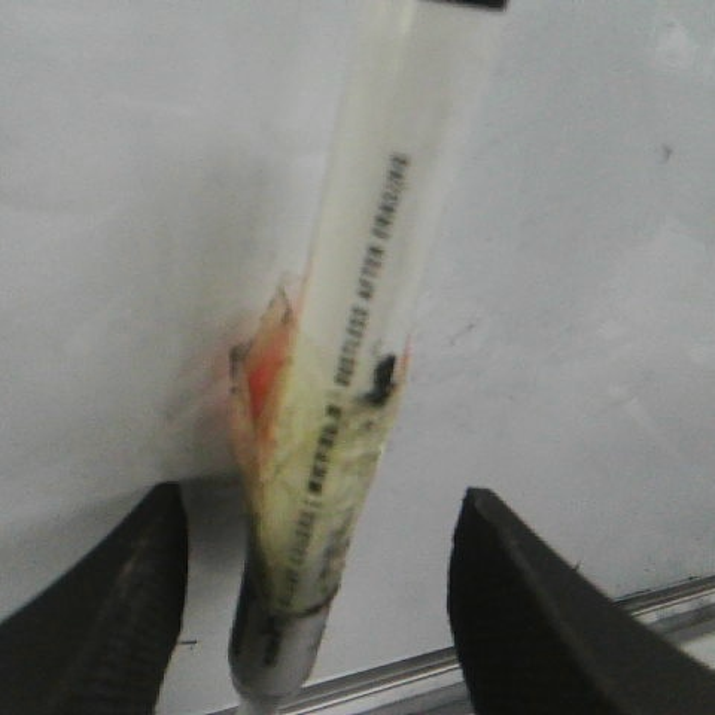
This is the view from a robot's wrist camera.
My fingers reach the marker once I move 0.0 cm to the right, 3.5 cm up and 1.4 cm back.
